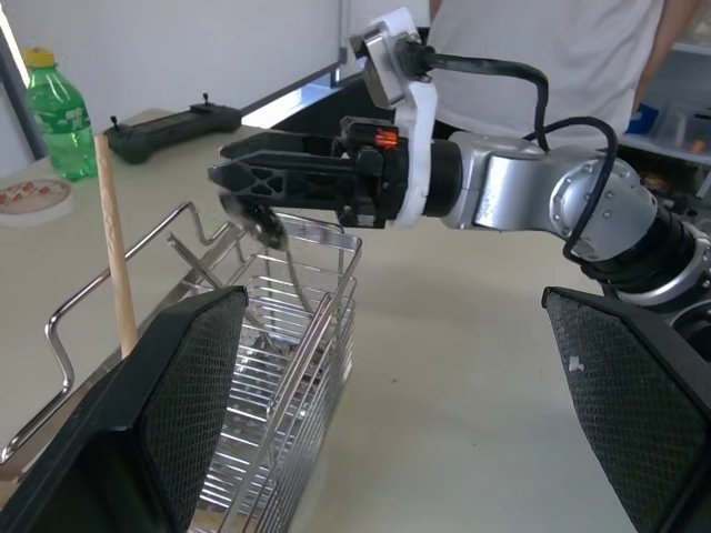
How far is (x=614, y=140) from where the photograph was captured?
0.786 ft

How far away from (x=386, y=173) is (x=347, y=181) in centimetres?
2.1

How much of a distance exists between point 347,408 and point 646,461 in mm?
277

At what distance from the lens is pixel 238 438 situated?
277 mm

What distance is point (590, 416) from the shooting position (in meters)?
0.08

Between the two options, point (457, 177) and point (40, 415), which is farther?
point (457, 177)

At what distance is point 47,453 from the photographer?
0.180 ft

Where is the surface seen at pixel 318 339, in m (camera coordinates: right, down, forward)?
(-0.017, 0.032, 0.197)

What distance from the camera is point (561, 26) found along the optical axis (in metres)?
0.83

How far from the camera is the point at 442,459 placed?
0.30 m

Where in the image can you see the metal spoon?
(270,230)

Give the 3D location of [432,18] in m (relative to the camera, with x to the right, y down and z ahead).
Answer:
(0.157, -0.515, 0.899)

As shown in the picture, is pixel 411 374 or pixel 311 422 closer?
pixel 311 422

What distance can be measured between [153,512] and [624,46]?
3.407 feet

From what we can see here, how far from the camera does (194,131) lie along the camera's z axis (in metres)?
0.71

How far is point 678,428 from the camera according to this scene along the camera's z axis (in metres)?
0.06

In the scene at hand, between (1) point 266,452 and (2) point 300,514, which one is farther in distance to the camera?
(2) point 300,514

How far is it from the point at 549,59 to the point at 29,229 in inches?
35.36
